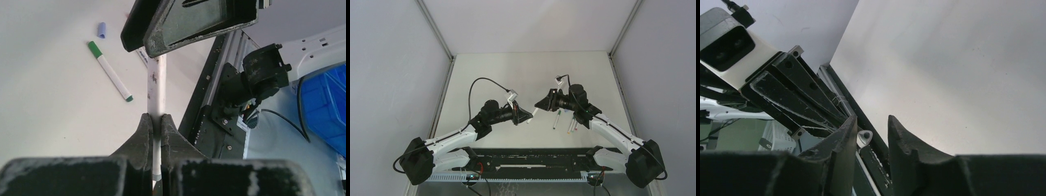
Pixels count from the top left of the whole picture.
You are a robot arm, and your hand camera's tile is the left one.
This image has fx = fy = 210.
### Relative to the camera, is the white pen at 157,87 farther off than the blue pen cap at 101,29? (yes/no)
no

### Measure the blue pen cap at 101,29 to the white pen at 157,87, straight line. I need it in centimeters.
30.6

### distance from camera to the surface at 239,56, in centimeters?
62.2

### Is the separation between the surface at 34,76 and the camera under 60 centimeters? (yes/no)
yes

